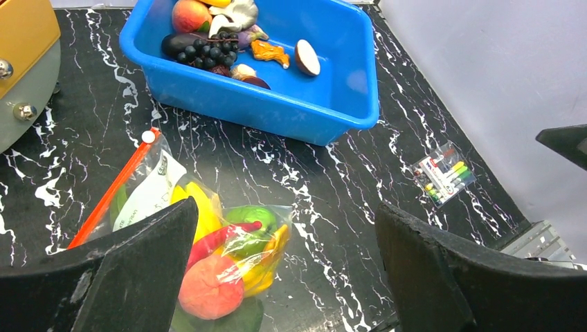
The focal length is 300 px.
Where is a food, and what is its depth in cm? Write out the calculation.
Position in the image: (306, 58)
Edges: (297, 42), (314, 76)
Apparent size = sqrt((314 - 297)^2 + (76 - 42)^2) = 38 px
True size: about 7.5 cm
Distance from the camera = focal length * true size / apparent size = 300 * 7.5 / 38 = 59.2 cm
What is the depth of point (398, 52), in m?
0.806
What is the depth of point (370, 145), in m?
0.620
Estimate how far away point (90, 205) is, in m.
0.402
